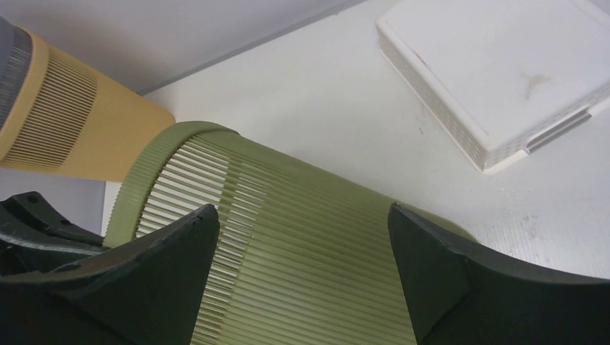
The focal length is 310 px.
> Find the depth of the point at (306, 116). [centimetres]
60 centimetres
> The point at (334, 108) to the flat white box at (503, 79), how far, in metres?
0.27 metres
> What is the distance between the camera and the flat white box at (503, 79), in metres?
0.40 metres
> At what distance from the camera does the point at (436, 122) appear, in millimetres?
496 millimetres
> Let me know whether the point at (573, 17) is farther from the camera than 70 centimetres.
no
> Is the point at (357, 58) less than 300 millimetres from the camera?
no
